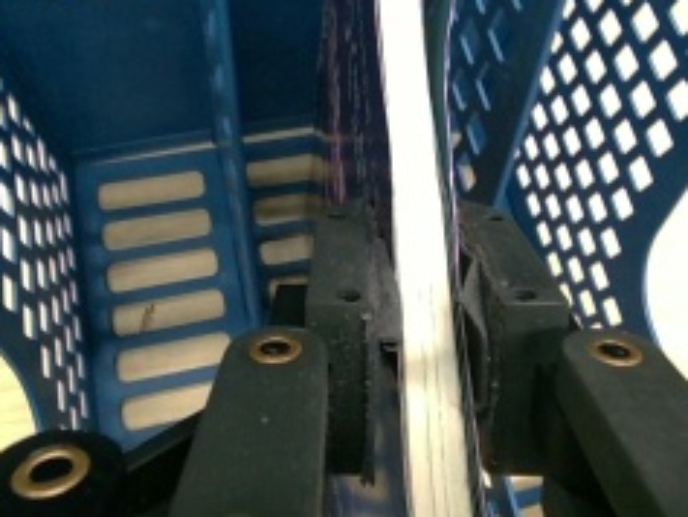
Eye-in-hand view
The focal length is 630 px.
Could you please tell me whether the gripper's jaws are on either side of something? Yes, they are.
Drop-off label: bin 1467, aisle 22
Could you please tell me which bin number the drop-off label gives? The drop-off label gives bin 1467.
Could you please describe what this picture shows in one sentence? A black gripper holds a thin item with a pale edge, possibly a book, over a blue plastic basket with slotted and perforated sides.
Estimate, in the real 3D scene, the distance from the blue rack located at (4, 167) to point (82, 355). 11.1 cm
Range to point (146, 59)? 29.0 cm
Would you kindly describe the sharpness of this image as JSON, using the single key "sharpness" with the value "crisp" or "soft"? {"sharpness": "soft"}
